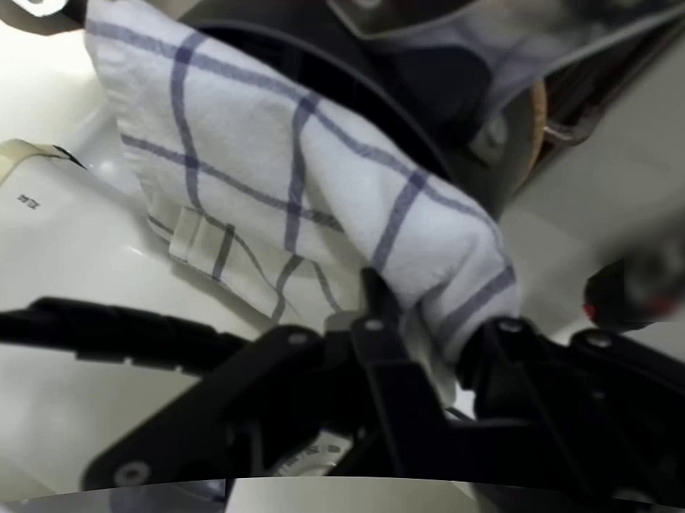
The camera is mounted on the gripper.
For this image, determine the depth of the spot at (29, 371). Report lengths in cm. Approximately 27.4 cm
I need the actual distance from the spot at (29, 371) to the spot at (21, 361), not the on-screen one. Report lengths in cm. Approximately 0.8 cm
Estimate the distance from the camera to the spot at (678, 299). Report lengths in cm. Approximately 29.5 cm
